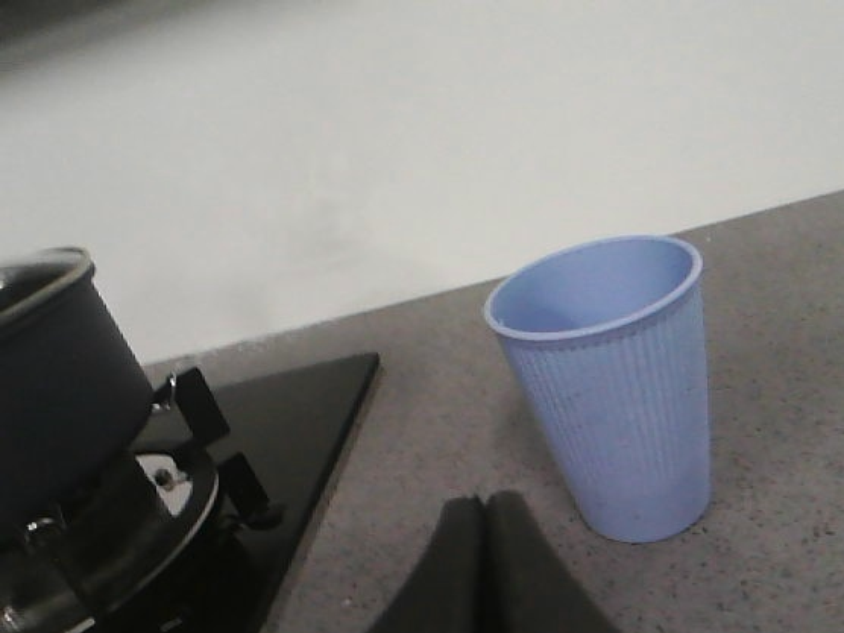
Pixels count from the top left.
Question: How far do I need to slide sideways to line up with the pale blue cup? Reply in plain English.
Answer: Around 0.043 m to the right.

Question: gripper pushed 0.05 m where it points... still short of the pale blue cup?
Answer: Yes.

